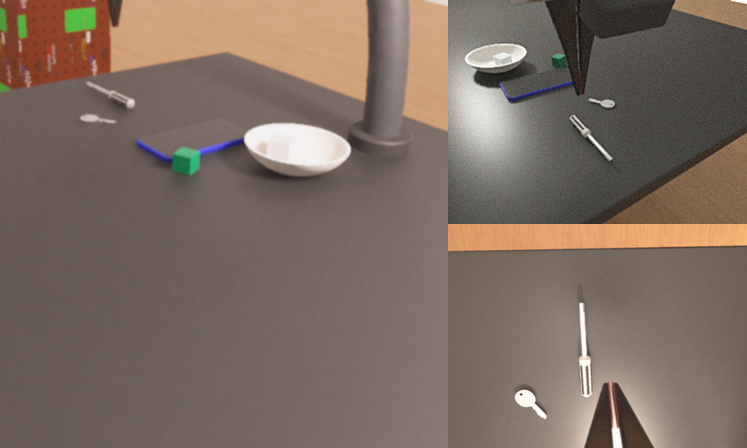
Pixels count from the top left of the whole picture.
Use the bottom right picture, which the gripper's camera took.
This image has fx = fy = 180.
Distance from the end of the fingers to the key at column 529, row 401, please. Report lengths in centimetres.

16.3cm

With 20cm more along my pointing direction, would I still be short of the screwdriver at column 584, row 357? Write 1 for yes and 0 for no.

0

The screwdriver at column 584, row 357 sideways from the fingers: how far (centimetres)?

2.2cm left

